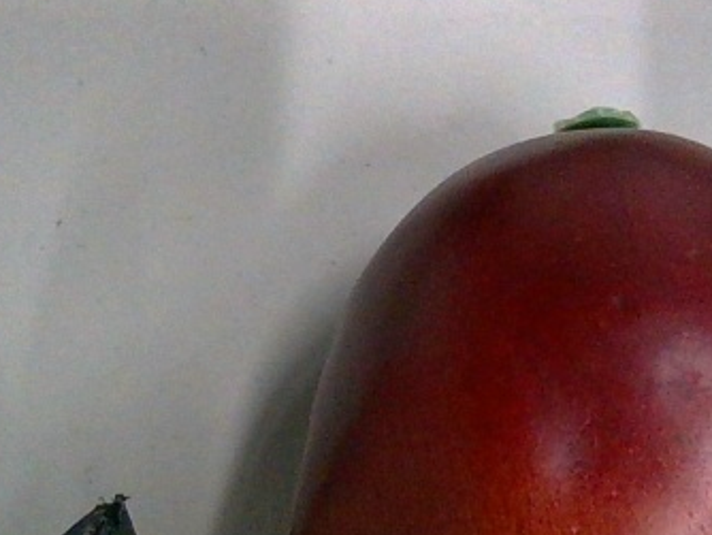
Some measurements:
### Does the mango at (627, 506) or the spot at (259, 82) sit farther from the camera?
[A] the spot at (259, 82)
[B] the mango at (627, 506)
A

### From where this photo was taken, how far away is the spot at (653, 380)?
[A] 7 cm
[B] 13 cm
A

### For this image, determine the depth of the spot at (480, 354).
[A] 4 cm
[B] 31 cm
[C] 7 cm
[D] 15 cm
C

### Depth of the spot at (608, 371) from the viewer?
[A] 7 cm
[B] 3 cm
A

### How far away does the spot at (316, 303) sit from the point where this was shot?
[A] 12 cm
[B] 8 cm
A

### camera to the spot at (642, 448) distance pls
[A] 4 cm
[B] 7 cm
B

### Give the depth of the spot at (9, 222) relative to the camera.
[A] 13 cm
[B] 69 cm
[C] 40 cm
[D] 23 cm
A

